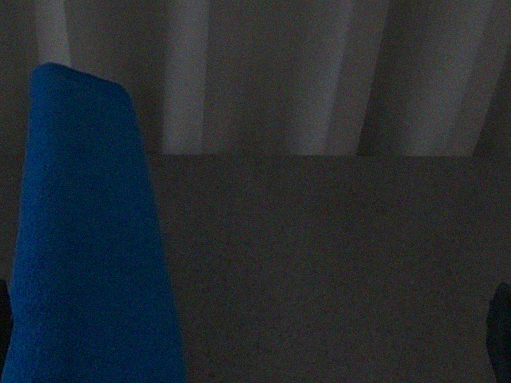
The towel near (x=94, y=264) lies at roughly 13 inches from the camera.
